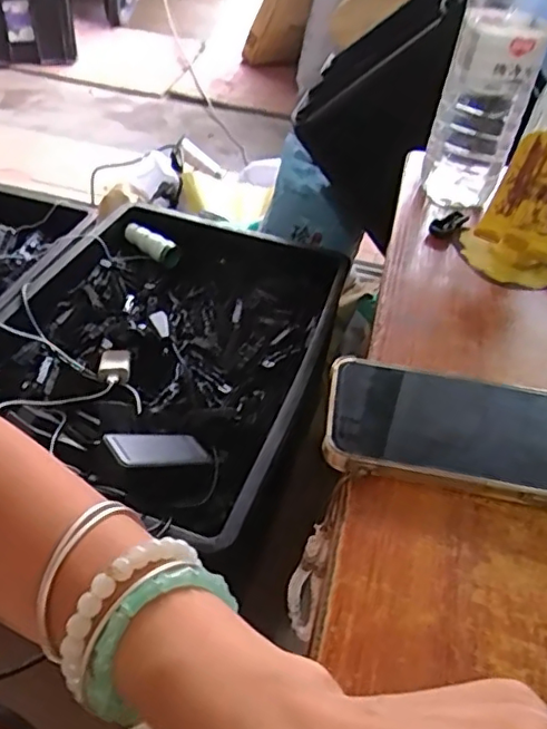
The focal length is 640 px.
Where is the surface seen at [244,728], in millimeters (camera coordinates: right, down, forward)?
(-8, 98, 175)

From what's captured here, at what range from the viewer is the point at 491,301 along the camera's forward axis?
1.578 feet

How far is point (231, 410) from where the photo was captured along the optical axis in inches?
32.36

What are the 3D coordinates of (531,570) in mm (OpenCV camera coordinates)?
(122, 97, 309)

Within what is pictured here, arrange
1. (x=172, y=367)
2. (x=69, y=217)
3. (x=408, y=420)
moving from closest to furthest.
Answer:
(x=408, y=420) → (x=172, y=367) → (x=69, y=217)

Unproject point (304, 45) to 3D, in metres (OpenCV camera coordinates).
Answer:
(0.124, -1.273, 2.522)

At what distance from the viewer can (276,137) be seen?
2.167 m

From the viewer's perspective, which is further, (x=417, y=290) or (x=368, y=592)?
(x=417, y=290)

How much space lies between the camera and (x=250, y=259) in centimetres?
108.5

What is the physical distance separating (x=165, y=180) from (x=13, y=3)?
5.273ft

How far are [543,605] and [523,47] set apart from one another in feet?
1.389

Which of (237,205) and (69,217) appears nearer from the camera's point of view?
(69,217)

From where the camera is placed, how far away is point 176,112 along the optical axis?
2.318 metres

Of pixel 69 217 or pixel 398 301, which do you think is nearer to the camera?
pixel 398 301

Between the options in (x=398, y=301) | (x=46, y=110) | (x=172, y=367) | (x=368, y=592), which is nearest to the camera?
(x=368, y=592)

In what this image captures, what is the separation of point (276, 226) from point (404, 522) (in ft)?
3.098

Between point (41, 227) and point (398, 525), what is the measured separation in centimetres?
94.1

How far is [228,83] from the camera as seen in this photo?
2.628 meters

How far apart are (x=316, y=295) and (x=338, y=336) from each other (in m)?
0.233

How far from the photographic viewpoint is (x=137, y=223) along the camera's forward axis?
1.087 metres

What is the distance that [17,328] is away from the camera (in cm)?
83.3

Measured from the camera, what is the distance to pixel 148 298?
973 mm

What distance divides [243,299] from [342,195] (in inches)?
9.07
